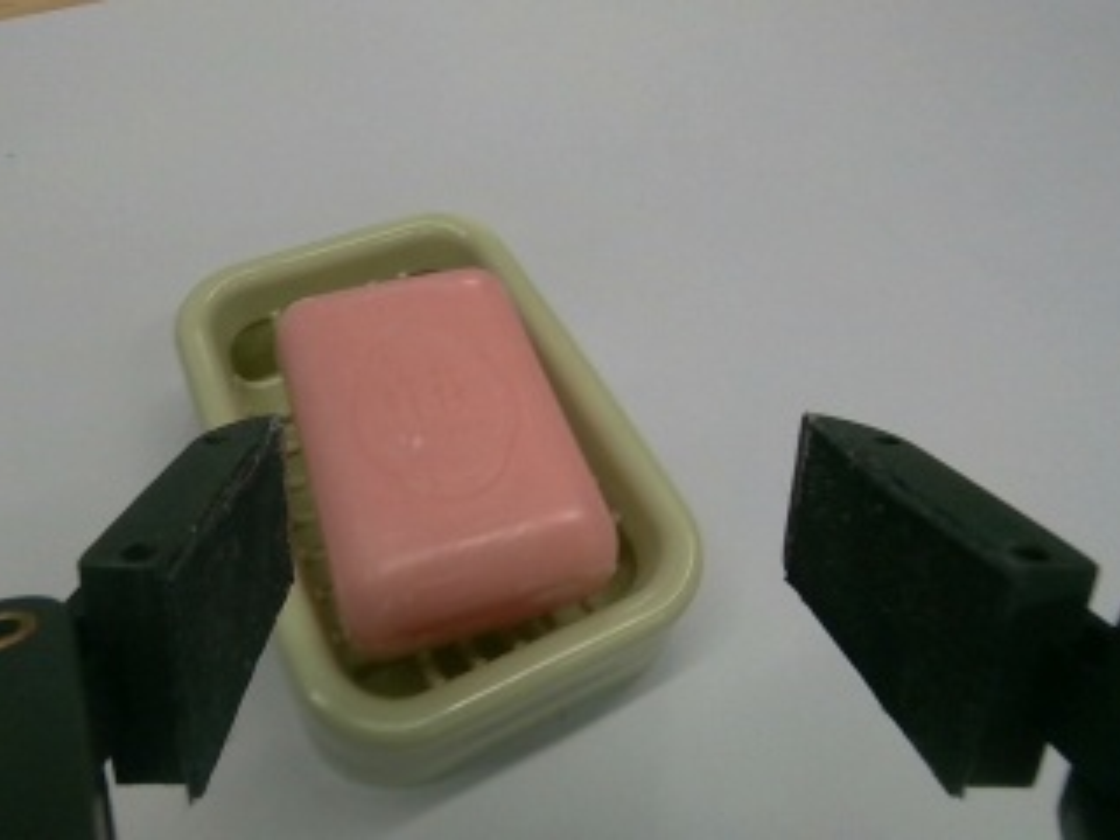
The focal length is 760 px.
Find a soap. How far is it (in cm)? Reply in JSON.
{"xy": [446, 449], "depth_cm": 14.7}
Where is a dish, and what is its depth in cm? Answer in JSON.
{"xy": [663, 540], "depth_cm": 15.4}
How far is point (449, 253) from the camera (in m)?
0.199
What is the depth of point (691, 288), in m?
0.235
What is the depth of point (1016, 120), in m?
0.294
